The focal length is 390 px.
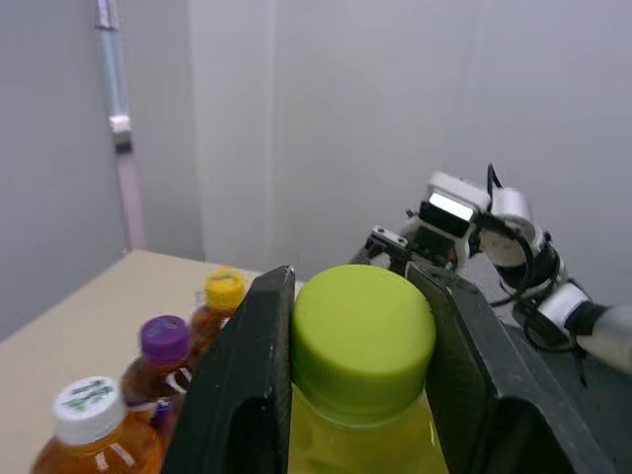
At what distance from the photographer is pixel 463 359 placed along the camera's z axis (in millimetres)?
65

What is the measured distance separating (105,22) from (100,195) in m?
0.36

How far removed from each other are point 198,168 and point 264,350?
923 millimetres

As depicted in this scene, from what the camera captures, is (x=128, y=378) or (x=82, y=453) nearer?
(x=82, y=453)

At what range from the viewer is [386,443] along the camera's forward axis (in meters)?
0.09

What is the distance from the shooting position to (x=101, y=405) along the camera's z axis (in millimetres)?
190

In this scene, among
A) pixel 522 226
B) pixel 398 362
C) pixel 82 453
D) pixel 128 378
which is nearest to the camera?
pixel 398 362

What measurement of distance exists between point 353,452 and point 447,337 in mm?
37

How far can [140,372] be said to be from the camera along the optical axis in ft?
0.82

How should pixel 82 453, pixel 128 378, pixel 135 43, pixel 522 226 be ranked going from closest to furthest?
1. pixel 82 453
2. pixel 128 378
3. pixel 522 226
4. pixel 135 43

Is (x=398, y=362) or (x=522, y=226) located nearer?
(x=398, y=362)

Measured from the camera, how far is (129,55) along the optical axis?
0.85m

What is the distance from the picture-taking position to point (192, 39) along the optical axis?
80.1cm

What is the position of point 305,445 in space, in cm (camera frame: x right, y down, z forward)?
(-0.3, 4.8, 8.9)

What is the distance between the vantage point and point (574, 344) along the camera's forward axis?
39.9 centimetres

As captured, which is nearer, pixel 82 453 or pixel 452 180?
pixel 82 453

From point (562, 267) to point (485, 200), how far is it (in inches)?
7.21

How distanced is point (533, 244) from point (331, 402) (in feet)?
1.17

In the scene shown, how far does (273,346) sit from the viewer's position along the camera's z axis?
0.06 m

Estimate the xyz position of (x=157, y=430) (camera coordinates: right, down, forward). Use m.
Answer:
(-0.096, 0.114, 0.228)

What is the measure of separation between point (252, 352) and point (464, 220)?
0.26 m

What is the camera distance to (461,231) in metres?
0.30

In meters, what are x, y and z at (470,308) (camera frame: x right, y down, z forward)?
(0.028, 0.013, 0.072)
